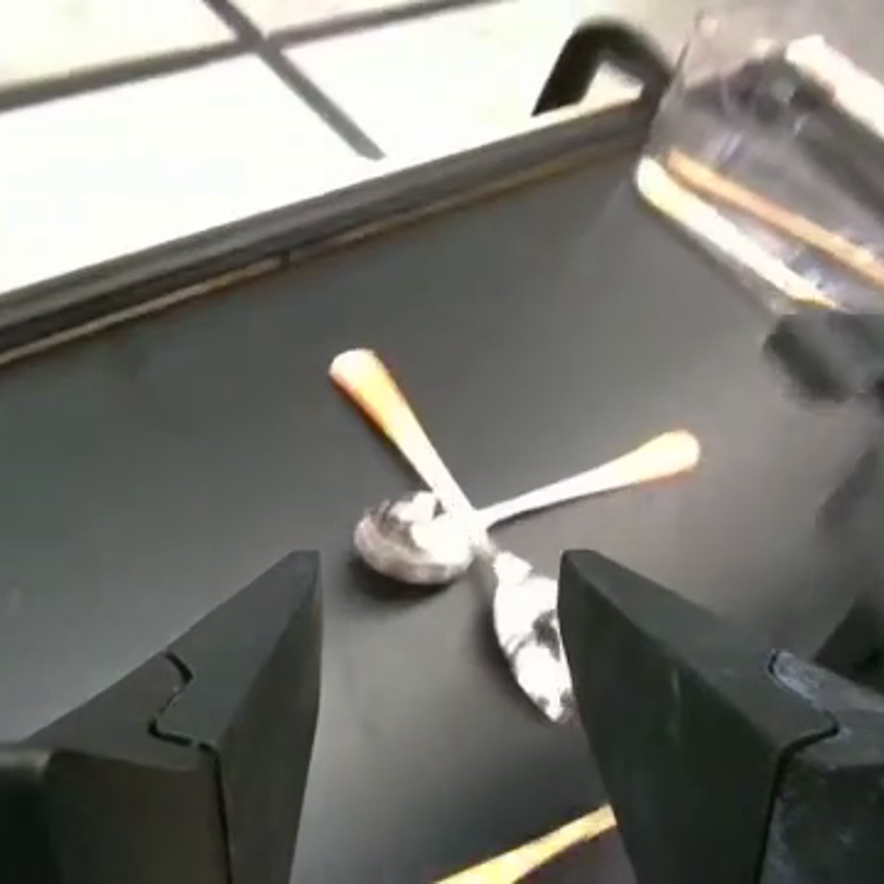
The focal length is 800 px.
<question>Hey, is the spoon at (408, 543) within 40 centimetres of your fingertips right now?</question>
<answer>Yes.</answer>
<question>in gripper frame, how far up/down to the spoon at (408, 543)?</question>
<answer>Down 9.0 centimetres.</answer>
